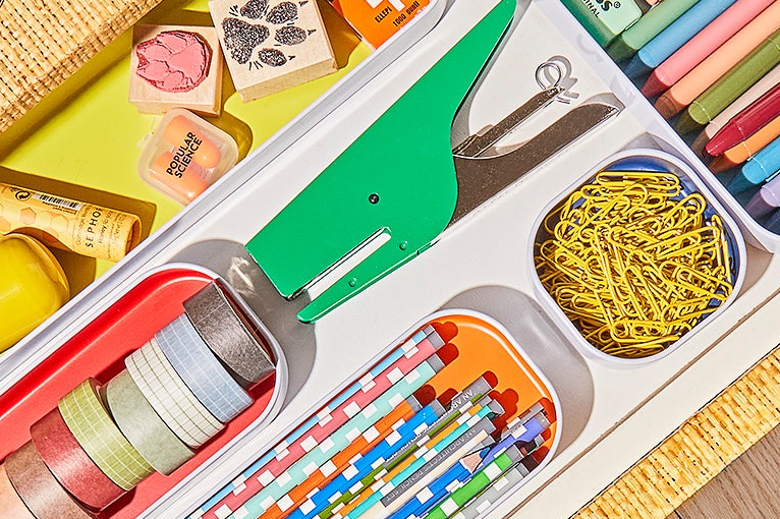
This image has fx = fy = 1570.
Input: Width of the yellow paper clip pile please. Round it.
Output: around 8 cm
